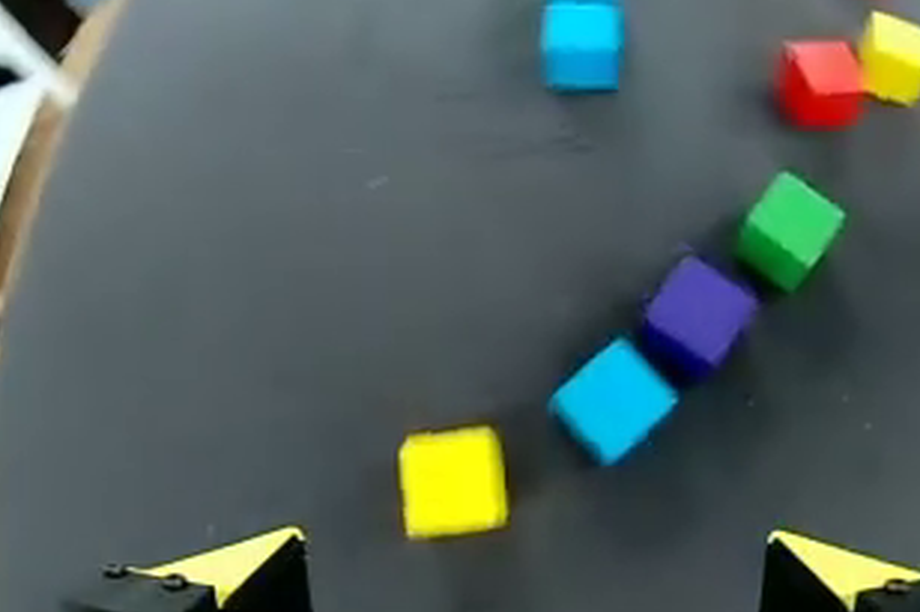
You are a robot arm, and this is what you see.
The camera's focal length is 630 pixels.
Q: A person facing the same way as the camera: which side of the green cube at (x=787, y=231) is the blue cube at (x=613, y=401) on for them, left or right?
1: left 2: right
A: 1
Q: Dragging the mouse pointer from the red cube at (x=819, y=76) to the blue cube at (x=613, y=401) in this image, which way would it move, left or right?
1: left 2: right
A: 1
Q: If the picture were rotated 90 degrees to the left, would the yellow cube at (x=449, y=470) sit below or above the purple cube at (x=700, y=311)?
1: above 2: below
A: 2
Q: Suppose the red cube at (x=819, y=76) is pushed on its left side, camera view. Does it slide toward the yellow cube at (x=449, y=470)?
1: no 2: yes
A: 1
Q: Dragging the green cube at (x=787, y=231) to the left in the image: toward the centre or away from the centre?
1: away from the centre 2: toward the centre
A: 2
